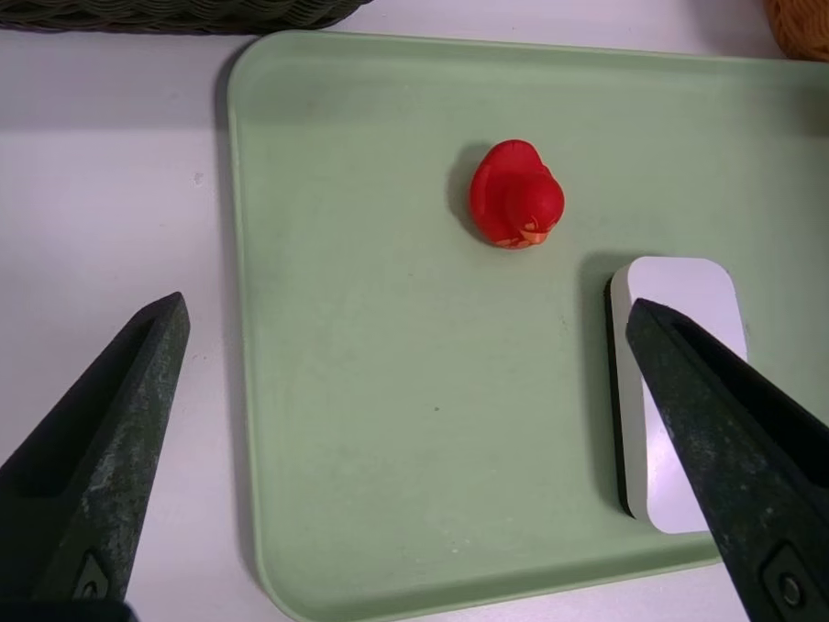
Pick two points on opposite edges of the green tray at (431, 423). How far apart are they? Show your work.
Actual span ≈ 27.2 cm
Edge pixels: (573, 49), (608, 580)
Apparent span = √((608 − 573)² + (580 − 49)²) = 532 px
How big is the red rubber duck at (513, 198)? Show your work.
Actual span ≈ 4.9 cm
Edge pixels: (485, 156), (542, 241)
Apparent span = √((542 − 485)² + (241 − 156)²) = 102 px
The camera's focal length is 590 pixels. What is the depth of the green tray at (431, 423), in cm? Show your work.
Distance = focal length × actual span / apparent span = 590 × 27.2 / 532 = 30.2 cm
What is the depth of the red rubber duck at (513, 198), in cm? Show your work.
Distance = focal length × actual span / apparent span = 590 × 4.9 / 102 = 28.3 cm
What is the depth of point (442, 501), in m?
0.271
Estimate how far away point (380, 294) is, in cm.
27.8
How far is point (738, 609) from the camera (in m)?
0.296
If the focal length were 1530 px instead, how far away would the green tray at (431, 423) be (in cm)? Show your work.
Distance = focal length × actual span / apparent span = 1530 × 27.2 / 532 = 78.2 cm
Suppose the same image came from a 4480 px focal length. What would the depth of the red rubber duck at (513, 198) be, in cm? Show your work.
Distance = focal length × actual span / apparent span = 4480 × 4.9 / 102 = 215.2 cm
